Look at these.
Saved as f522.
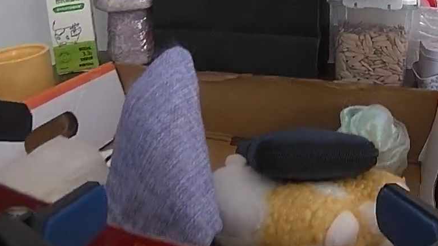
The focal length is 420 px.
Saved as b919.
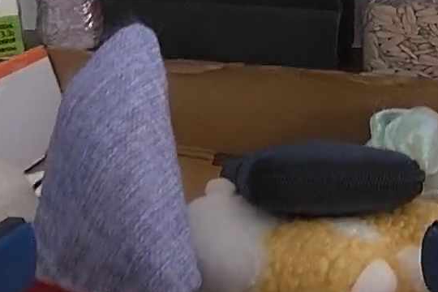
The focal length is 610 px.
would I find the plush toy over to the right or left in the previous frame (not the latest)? right
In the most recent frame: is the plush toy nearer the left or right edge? right
